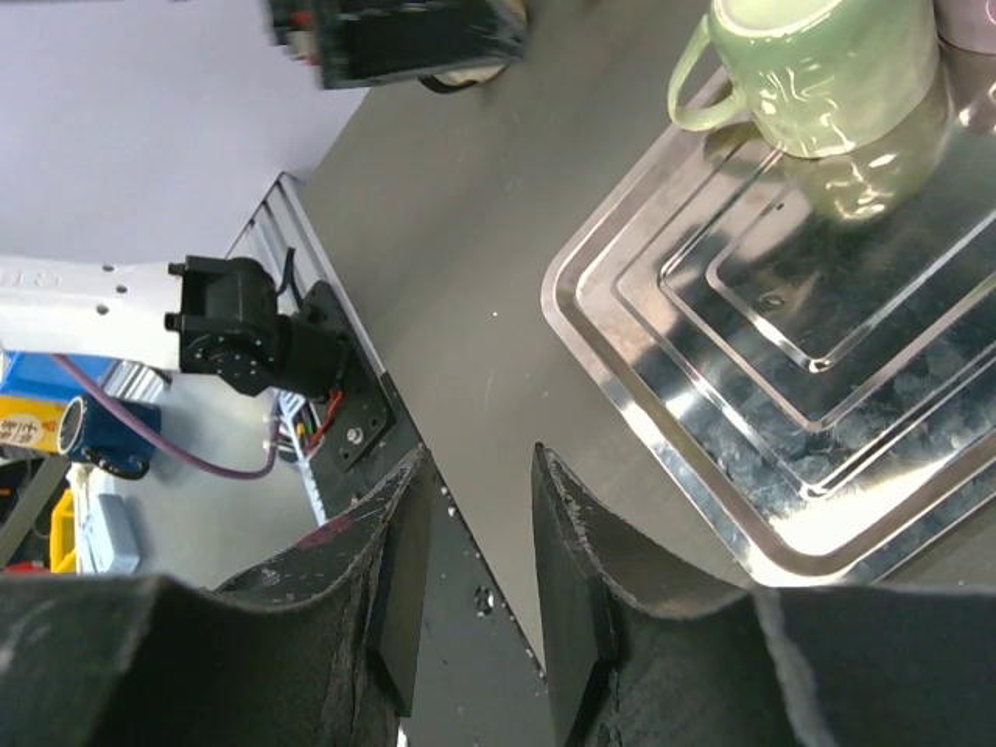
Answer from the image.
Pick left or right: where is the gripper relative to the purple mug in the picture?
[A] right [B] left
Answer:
B
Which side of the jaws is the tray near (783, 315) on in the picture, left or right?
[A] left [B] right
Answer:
B
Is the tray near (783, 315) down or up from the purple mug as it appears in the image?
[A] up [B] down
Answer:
B
